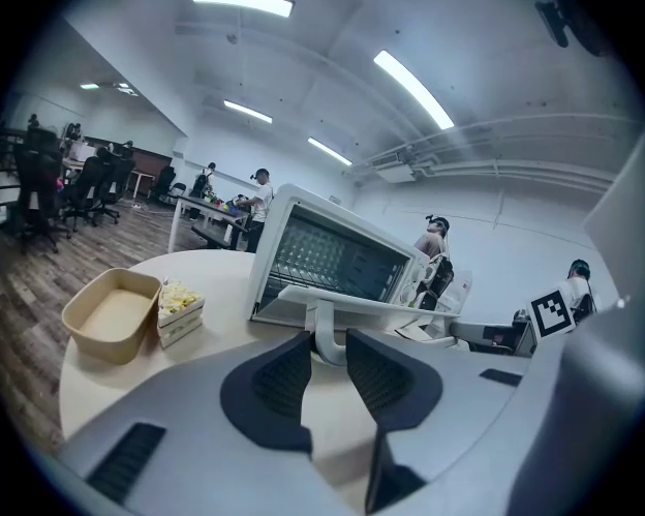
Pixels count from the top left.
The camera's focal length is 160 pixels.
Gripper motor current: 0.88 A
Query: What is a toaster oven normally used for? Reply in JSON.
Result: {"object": "toaster oven", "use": "toasting, baking or heating food"}
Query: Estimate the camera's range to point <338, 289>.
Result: 0.578 meters
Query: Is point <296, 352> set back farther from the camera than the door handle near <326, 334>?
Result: no
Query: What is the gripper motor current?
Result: The gripper motor current is 0.88 A.
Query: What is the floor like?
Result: The floor looks like greyish-brown wood planks.
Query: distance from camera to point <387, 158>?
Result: 2.924 meters
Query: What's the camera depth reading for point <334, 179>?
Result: 4.699 meters
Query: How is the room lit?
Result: The room is lit by bright, long white ceiling lights.
